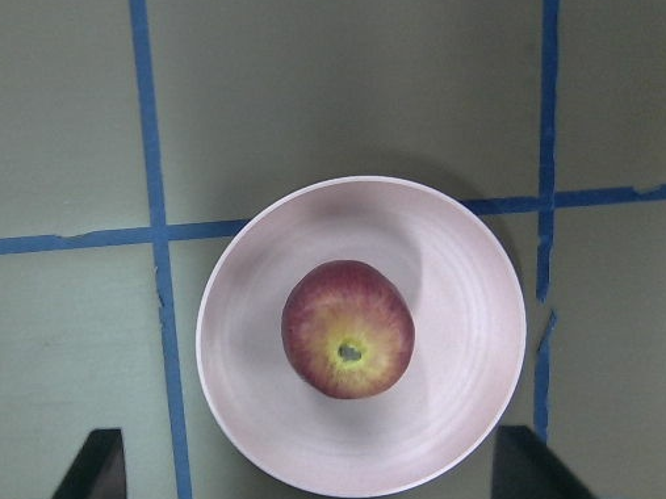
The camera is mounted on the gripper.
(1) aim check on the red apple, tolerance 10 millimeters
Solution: No
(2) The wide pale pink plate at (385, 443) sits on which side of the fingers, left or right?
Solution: Right
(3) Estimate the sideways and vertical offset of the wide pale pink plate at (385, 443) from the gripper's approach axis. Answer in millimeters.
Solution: 63 millimeters right, 106 millimeters down
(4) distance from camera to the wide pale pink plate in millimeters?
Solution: 402 millimeters
